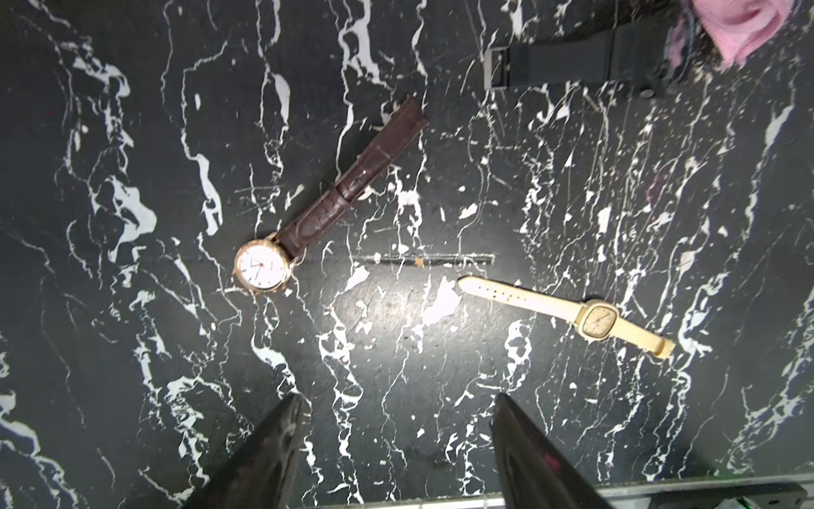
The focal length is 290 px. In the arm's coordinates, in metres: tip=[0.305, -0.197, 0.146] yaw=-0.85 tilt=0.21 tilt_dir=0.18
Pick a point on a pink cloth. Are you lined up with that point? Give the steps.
Pink cloth: pixel (733, 36)
Going straight down, the gripper lands at: (382, 268)
Offset right in the picture ≈ 0.235 m
Offset up in the picture ≈ 0.146 m
Picture right, in the arm's axes = (cos(yaw), sin(yaw)) = (cos(-0.85), sin(-0.85)) = (0.660, -0.751)
Picture up, in the arm's axes = (-sin(yaw), cos(yaw)) = (0.751, 0.660)
Move = offset right × picture right + offset up × picture up = 0.235 × (0.660, -0.751) + 0.146 × (0.751, 0.660) = (0.265, -0.080) m
Goal = tip + move = (0.305, -0.197) + (0.265, -0.080) = (0.570, -0.277) m
Length of the move = √(0.265² + (-0.080)²) = 0.277 m
Lined up (within 0.02 m)? 0.277 ≥ 0.02, so no
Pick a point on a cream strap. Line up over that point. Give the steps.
Cream strap: pixel (625, 331)
Going straight down, the gripper lands at: (382, 268)
Offset right in the picture ≈ 0.220 m
Offset up in the picture ≈ -0.067 m
Picture right, in the arm's axes = (cos(yaw), sin(yaw)) = (cos(-0.85), sin(-0.85)) = (0.660, -0.751)
Picture up, in the arm's axes = (-sin(yaw), cos(yaw)) = (0.751, 0.660)
Move = offset right × picture right + offset up × picture up = 0.220 × (0.660, -0.751) + (-0.067) × (0.751, 0.660) = (0.095, -0.209) m
Goal = tip + move = (0.305, -0.197) + (0.095, -0.209) = (0.400, -0.406) m
Length of the move = √(0.095² + (-0.209)²) = 0.230 m
Lined up already (within 0.02 m)? 0.230 ≥ 0.02, so no
